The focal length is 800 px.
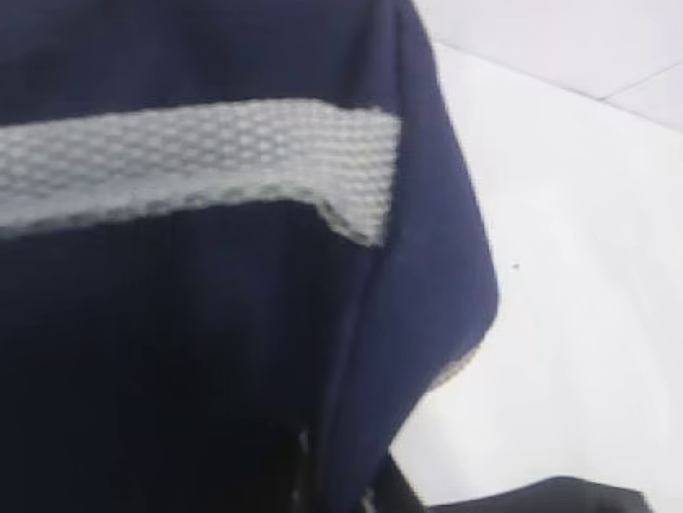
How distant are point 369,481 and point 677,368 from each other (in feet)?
2.224

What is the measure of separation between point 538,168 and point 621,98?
14.2 cm

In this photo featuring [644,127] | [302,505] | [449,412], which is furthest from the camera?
[644,127]

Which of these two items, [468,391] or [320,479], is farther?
[468,391]

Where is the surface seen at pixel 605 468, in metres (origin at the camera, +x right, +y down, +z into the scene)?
(0.195, 0.157, 0.598)

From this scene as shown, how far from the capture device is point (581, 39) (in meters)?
0.628

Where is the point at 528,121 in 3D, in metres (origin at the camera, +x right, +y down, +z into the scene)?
(0.151, -0.109, 0.658)

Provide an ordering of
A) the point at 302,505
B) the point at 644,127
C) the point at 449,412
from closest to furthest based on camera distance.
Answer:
the point at 302,505 → the point at 449,412 → the point at 644,127

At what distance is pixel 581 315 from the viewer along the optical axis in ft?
2.067

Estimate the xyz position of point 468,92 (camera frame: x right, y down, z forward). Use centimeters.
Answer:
(9.6, -12.4, 61.4)

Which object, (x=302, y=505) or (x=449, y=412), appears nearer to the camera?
(x=302, y=505)

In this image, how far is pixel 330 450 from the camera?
0.344ft

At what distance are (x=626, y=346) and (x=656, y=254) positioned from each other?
116 millimetres

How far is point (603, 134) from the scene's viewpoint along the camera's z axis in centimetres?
73.0

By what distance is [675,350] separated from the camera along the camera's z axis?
28.14 inches

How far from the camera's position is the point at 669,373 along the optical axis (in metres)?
0.696

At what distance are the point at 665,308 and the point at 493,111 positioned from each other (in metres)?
0.251

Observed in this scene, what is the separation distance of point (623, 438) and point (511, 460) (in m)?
0.139

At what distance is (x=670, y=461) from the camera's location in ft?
2.162

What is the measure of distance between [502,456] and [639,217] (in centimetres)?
31.2

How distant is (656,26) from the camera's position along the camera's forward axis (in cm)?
61.9

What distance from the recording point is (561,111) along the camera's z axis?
69.4cm

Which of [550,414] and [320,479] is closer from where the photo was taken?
[320,479]
